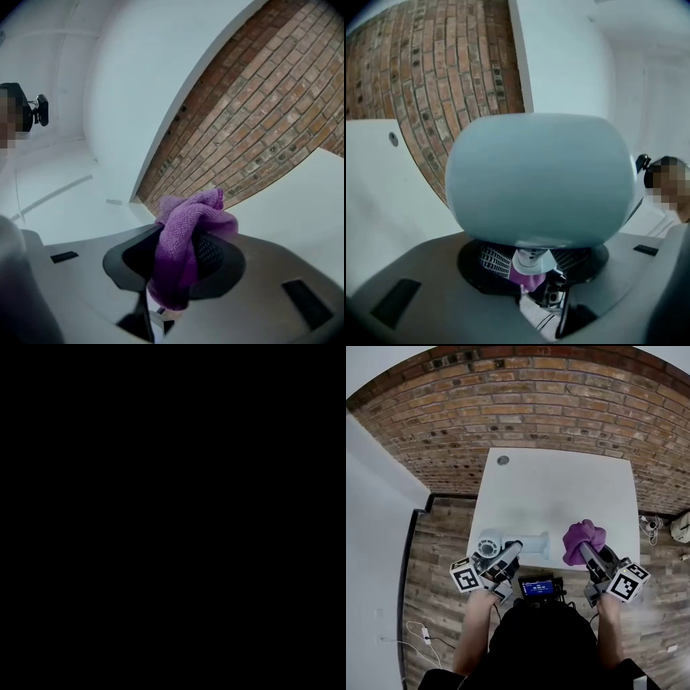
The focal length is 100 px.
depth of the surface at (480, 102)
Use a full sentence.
Seen from the camera, the surface at (480, 102) lies at a depth of 48.2 cm.
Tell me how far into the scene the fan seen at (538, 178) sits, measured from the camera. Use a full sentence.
The distance from the camera to the fan seen at (538, 178) comes out to 3.9 cm.
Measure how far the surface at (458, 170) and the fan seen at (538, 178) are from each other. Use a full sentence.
From the surface at (458, 170) to the fan seen at (538, 178) it is 3.8 cm.
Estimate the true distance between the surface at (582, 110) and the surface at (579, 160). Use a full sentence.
distance from the surface at (582, 110) to the surface at (579, 160) is roughly 96.9 cm
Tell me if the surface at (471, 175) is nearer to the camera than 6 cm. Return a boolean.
true
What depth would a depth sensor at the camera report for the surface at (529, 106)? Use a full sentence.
The estimated depth of the surface at (529, 106) from the camera is 51.1 cm.
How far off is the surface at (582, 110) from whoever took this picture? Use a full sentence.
From the viewpoint of this photo, the surface at (582, 110) is 67.5 cm away.
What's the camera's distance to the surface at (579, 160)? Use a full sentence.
Relative to the camera, the surface at (579, 160) sits at a depth of 3.7 cm.
